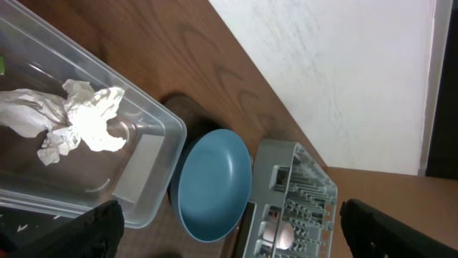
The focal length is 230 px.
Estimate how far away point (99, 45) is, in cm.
30.5
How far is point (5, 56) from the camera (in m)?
0.230
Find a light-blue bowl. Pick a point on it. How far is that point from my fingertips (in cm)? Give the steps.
Where the fingertips would meet: pixel (228, 212), depth ≈ 9.5 cm
Light-blue bowl: pixel (210, 186), depth ≈ 47.3 cm
Forward = object depth − fingertip depth = 47.3 − 9.5 = 37.8 cm
Right of the fingertips ≈ -4.0 cm
Down from the fingertips ≈ 8.2 cm
Distance = √(forward² + right² + down²) = √(37.8² + (-4.0)² + 8.2²) = 38.9 cm
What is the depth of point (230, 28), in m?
0.519
